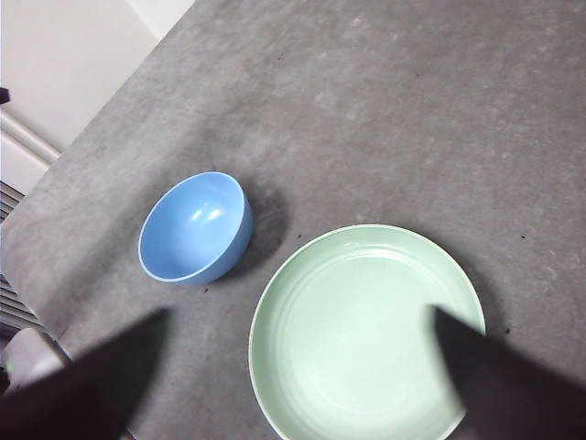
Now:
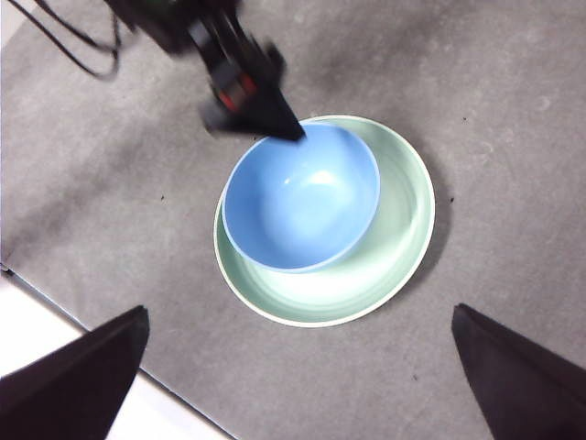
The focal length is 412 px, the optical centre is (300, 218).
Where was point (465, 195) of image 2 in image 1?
[523, 327]
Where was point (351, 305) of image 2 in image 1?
out of view
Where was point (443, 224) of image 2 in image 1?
hidden
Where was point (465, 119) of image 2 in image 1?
[524, 237]
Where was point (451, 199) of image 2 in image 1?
[507, 330]
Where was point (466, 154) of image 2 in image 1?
[524, 278]
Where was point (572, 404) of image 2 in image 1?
on the gripper
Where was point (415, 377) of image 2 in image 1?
out of view
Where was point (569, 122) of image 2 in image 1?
out of view
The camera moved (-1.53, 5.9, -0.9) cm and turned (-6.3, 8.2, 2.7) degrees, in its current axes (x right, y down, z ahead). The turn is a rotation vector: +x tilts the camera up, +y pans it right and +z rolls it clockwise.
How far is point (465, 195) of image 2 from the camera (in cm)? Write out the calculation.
Same point in image 1: (523, 327)
Lens distortion: small
Without the rotation = (523, 327) rotated by (6.3, -8.2, -2.7) degrees = (452, 266)
Disparity in y = 266 − 195 = 71 px
Pixels from centre = 266 − 218 = 48 px
Depth = (focal length × move down − pixels from centre × move ahead) / disparity = (412 × 5.9 − 48 × (-0.9)) / 71 = (2430.8 − (-43.2)) / 71 = 2474 / 71 = 34.8 cm
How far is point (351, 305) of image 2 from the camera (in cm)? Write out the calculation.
Same point in image 1: out of view, so can't triangulate
Depth by eye ≈ 33.5 cm
